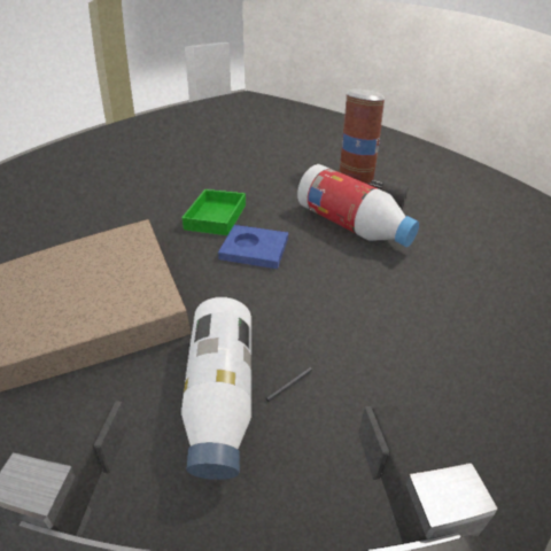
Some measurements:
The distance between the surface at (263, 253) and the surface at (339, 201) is 10.3 centimetres.
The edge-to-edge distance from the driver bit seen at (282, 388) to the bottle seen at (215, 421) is 1.6 centimetres.
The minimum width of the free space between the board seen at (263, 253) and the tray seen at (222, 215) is 0.5 centimetres.
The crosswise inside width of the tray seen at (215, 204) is 5.1 centimetres.
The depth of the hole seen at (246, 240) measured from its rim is 0.7 centimetres.
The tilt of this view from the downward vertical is 50 deg.
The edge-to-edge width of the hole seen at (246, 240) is 2.6 centimetres.
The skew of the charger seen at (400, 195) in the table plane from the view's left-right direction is 28 deg.
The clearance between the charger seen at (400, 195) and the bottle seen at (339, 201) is 4.6 centimetres.
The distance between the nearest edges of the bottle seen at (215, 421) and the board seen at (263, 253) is 8.9 centimetres.
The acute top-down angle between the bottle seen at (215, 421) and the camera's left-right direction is 87 deg.
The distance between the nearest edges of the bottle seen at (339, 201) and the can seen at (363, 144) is 6.3 centimetres.
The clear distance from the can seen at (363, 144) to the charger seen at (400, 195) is 2.5 centimetres.
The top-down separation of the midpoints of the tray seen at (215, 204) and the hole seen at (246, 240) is 7.6 centimetres.
